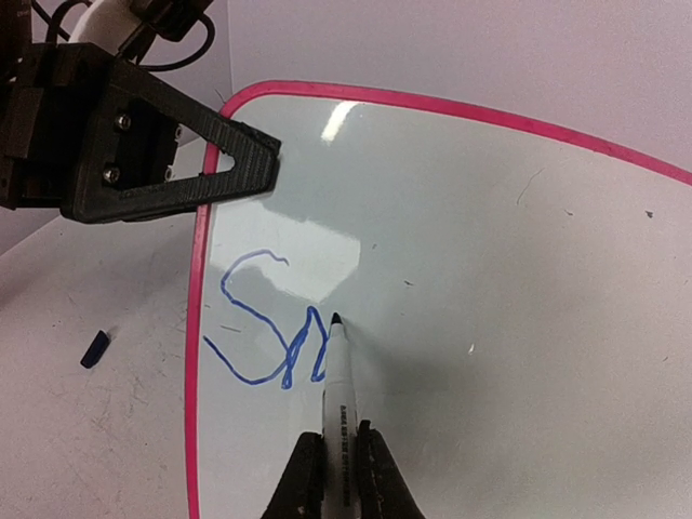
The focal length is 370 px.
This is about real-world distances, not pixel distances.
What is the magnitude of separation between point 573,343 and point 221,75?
814 mm

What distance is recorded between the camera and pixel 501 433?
0.14 m

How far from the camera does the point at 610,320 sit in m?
0.13

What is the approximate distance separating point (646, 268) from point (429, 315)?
10.0cm

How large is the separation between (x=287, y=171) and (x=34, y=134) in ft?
0.32

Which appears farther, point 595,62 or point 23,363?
point 595,62

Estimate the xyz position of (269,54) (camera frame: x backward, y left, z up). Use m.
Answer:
(-0.647, 0.133, 0.403)

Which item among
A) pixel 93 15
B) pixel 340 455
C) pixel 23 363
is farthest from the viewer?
pixel 23 363

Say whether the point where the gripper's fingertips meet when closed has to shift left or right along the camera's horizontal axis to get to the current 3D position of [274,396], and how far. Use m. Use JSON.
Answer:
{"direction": "left", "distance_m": 0.029}

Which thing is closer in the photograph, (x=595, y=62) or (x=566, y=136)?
(x=566, y=136)

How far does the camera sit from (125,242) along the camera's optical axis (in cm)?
45.4

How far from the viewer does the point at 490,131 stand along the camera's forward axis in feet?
0.41

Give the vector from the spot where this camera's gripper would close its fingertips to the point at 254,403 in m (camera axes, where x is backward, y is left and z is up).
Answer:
(-0.055, 0.038, -0.010)

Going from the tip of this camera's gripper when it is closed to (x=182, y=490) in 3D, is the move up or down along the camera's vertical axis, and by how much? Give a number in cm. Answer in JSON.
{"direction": "down", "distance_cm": 12.7}

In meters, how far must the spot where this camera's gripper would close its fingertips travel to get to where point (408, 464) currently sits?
0.07

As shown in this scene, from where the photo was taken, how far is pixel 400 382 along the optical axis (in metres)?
0.14

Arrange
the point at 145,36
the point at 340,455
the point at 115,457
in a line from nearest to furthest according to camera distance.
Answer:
the point at 340,455, the point at 145,36, the point at 115,457

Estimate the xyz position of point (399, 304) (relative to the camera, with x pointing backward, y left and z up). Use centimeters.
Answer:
(-13.7, -2.3, -1.6)

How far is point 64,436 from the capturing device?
0.809 ft

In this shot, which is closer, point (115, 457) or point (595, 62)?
point (115, 457)

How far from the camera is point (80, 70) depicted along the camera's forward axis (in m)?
0.10

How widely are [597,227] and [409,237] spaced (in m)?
0.08

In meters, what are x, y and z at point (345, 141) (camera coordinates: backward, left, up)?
(-0.133, -0.003, 0.044)

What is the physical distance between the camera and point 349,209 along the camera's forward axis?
0.446ft

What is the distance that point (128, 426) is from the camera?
0.27 metres

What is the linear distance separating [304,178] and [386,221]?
3.4 cm

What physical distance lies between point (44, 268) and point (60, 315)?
0.361 feet
